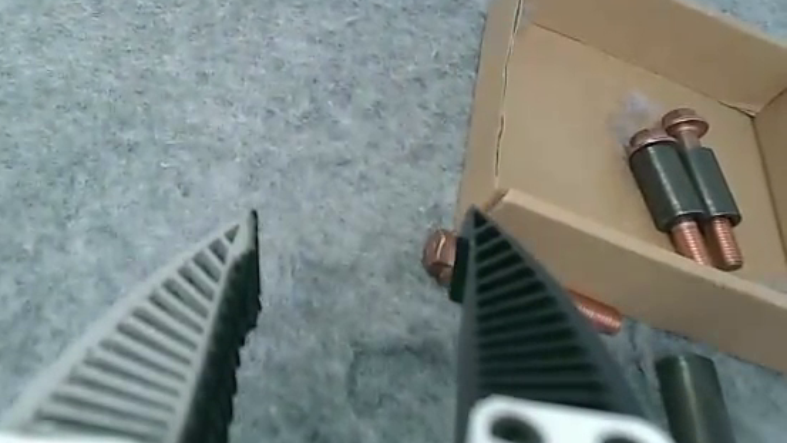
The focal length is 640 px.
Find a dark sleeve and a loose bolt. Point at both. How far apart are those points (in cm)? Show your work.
Dark sleeve: pixel (695, 410), depth: about 20.9 cm
Loose bolt: pixel (441, 254), depth: about 21.5 cm
Gap across the image: about 9.5 cm
Depth gap = 21.5 - 20.9 = 0.6 cm
Distance = sqrt(gap across the image^2 + depth gap^2) = sqrt(9.5^2 + 0.6^2) = 9.5 cm
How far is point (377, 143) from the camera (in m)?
0.254
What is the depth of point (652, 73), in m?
0.327
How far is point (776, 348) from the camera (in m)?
0.220
